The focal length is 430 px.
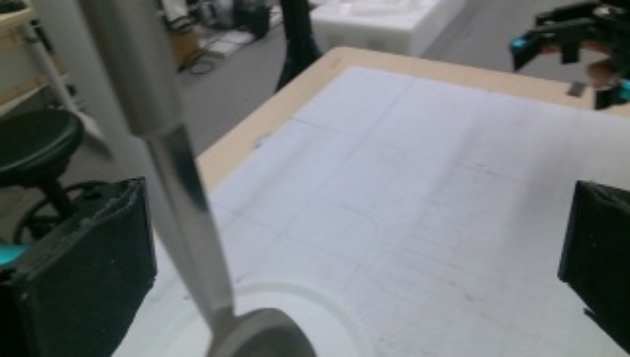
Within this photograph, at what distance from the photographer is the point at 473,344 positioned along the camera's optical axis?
1.225 feet

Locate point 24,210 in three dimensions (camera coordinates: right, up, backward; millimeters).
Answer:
(-1065, -119, -1551)

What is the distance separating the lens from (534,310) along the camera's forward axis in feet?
1.281

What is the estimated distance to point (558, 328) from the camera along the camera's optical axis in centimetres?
37.6

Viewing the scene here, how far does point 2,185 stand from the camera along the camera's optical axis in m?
1.021

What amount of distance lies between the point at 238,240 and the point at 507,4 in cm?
250.0

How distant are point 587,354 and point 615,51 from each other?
0.278 metres

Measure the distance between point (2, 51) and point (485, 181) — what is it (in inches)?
72.12

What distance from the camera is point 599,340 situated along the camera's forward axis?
0.364m

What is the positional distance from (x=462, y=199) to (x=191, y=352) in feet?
1.107

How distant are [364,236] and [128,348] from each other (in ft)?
0.857

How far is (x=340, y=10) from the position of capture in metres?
2.121

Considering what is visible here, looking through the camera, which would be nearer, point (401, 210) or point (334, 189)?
point (401, 210)

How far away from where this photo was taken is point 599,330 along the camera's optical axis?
0.371 meters

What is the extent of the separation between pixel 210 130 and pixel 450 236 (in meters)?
1.461

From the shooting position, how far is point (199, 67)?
2.234 meters

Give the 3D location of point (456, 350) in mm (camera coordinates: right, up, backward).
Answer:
(123, -149, -371)

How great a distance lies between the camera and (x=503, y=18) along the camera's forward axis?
2.274 m

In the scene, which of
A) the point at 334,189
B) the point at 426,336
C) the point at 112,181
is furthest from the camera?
the point at 112,181

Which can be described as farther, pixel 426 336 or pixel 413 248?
pixel 413 248

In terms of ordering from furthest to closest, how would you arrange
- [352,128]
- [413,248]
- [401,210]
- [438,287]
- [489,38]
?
[489,38] > [352,128] > [401,210] > [413,248] > [438,287]

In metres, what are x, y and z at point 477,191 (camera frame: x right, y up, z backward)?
(0.196, -0.015, -0.512)

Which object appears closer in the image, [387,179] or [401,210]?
[401,210]
